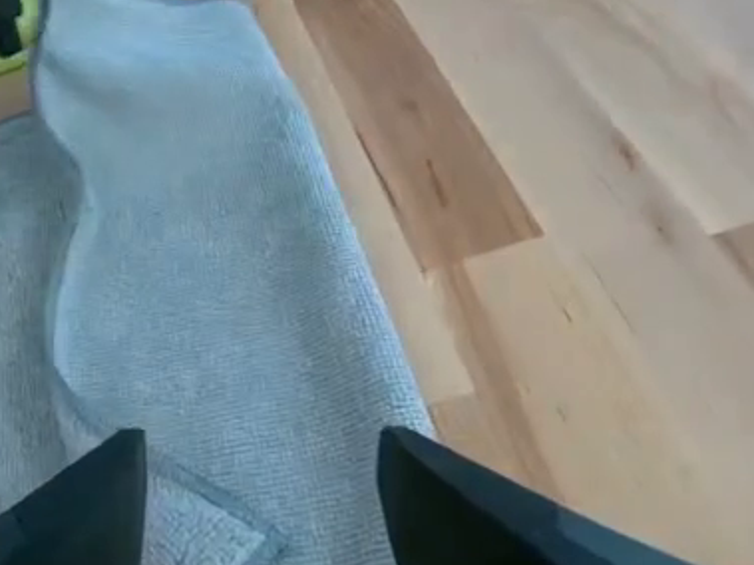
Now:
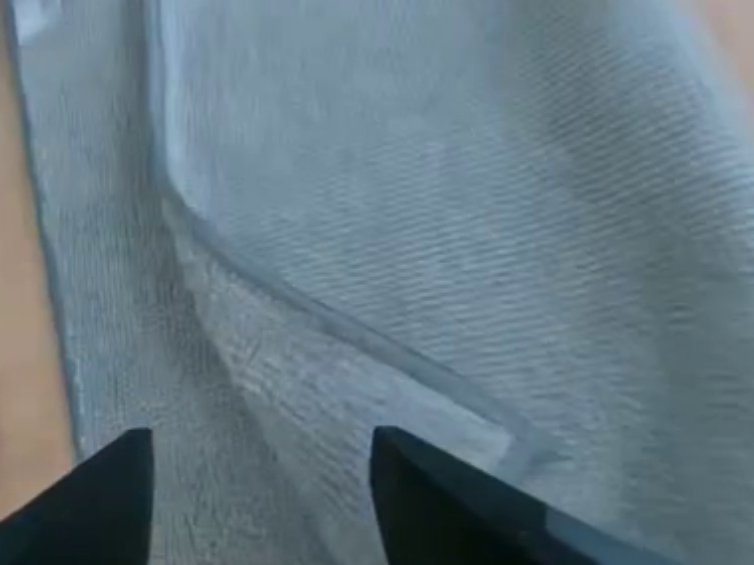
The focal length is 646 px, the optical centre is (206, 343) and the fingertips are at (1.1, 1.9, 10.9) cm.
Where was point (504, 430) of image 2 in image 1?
[258, 532]
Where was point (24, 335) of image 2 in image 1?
out of view
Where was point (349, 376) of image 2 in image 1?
[165, 498]
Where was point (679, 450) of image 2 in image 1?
[362, 546]
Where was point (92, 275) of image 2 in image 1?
out of view
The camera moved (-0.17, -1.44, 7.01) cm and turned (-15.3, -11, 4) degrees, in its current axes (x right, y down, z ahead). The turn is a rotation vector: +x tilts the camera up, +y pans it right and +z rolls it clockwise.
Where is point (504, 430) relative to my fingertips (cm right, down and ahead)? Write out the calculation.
Match in image 1: (258, 532)
Lens distortion: small
With the camera's turn undone = (258, 532) rotated by (15.3, 11, -4) degrees = (389, 349)
Shift in x = 389 - 504 = -115 px
Pixels from centre = 389 - 206 = 183 px
Depth = (focal length × move right - pixels from centre × move ahead) / shift = (646 × (-0.17) - 183 × 7.01) / (-115) = (-109.82 - 1282.83) / (-115) = -1392.65 / (-115) = 12.1 cm
Right of the camera = (x - centre x) × depth / focal length = (504 - 206) × 12.1 / 646 = 5.6 cm
Down from the camera = (y - centre y) × depth / focal length = (430 - 343) × 12.1 / 646 = 1.6 cm
From the fingertips = (right, down, depth) - fingertips = (5.6, 1.6, 12.1) - (1.1, 1.9, 10.9) = (4.5, -0.3, 1.2) cm
Between the fingers? maybe
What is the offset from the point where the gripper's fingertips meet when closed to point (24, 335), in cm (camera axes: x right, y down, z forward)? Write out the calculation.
Match in image 1: out of view, so can't triangulate
Depth by eye ≈ 19.4 cm
Right of the camera = (x - centre x) × depth / focal length = (24 - 206) × 19.4 / 646 = -5.5 cm
Down from the camera = (y - centre y) × depth / focal length = (335 - 343) × 19.4 / 646 = -0.2 cm
From the fingertips = (right, down, depth) - fingertips = (-5.5, -0.2, 19.4) - (1.1, 1.9, 10.9) = (-6.6, -2.1, 8.5) cm
Between the fingers? no
